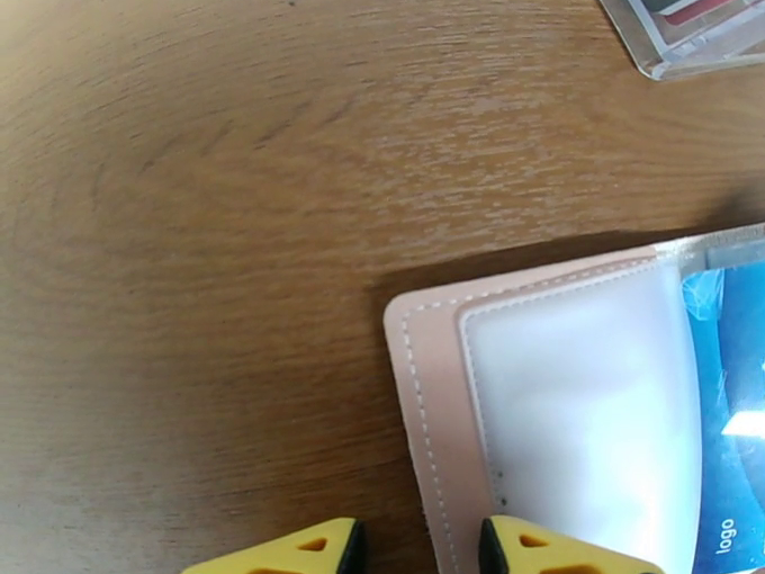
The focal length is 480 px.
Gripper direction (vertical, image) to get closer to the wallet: up.
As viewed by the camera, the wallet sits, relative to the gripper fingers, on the right.
